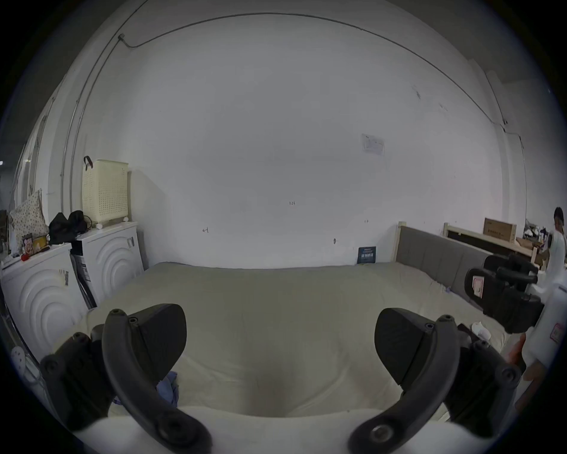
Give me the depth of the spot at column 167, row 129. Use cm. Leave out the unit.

101.4

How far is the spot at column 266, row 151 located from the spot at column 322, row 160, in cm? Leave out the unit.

40.9

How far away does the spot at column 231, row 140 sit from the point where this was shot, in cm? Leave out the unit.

108.4

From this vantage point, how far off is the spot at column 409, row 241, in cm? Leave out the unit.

108.4

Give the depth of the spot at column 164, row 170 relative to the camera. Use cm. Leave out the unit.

107.4

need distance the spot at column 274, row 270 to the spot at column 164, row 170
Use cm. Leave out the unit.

115.8

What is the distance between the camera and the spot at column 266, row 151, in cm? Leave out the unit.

111.8

